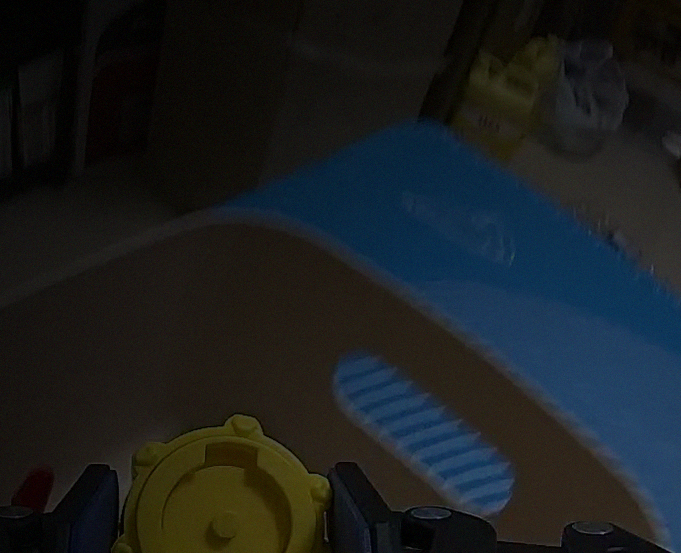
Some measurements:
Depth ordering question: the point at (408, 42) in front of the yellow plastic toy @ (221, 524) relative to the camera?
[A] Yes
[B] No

[B]

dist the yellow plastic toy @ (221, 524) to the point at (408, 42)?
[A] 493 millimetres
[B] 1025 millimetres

[B]

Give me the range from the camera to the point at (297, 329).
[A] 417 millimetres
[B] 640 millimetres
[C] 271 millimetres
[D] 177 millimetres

[C]

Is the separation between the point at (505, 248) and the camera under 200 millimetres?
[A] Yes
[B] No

[B]

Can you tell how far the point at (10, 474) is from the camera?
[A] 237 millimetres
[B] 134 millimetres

[A]

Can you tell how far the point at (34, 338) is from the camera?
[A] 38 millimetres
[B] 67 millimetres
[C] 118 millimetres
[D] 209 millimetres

[D]

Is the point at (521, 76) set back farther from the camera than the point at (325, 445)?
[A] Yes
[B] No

[A]

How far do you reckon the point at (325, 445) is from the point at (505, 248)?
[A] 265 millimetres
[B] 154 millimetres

[A]

